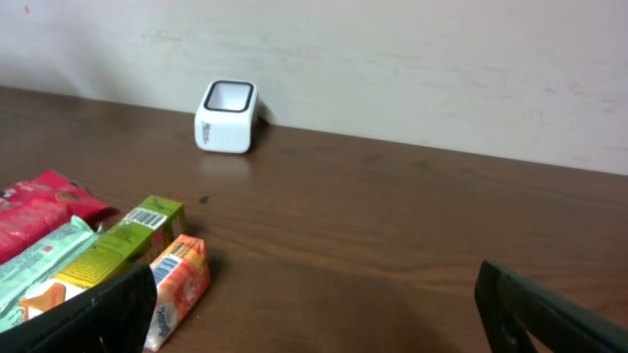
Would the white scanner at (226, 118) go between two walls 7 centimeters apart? no
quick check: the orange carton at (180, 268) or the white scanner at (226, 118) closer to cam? orange carton
